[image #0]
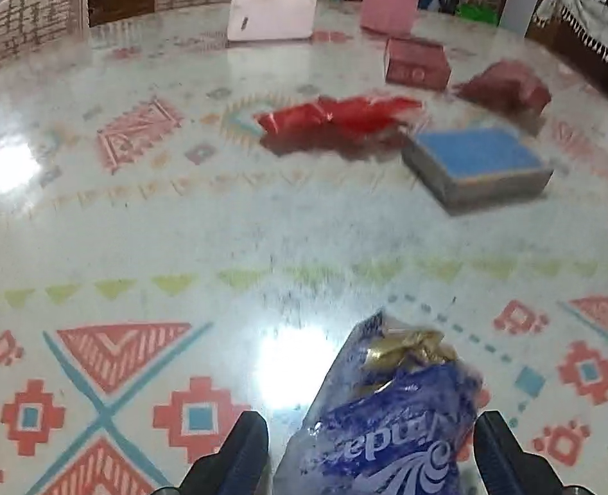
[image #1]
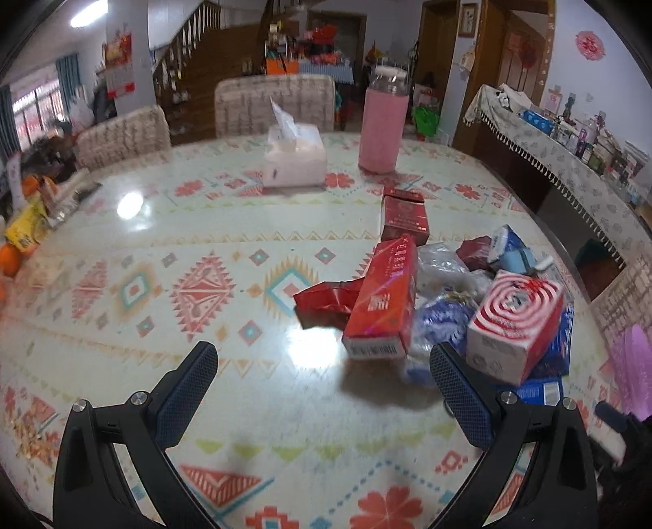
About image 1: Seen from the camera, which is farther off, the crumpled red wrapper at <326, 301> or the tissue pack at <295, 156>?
Looking at the crumpled red wrapper at <326, 301> and the tissue pack at <295, 156>, the one further back is the tissue pack.
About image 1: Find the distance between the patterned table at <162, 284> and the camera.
The z-distance from the camera to the patterned table at <162, 284> is 9.3 in.
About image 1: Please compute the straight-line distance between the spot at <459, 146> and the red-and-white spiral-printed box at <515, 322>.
distance from the spot at <459, 146> to the red-and-white spiral-printed box at <515, 322> is roughly 108.7 in
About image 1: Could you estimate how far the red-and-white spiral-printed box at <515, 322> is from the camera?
The red-and-white spiral-printed box at <515, 322> appears at a camera distance of 5.2 in.
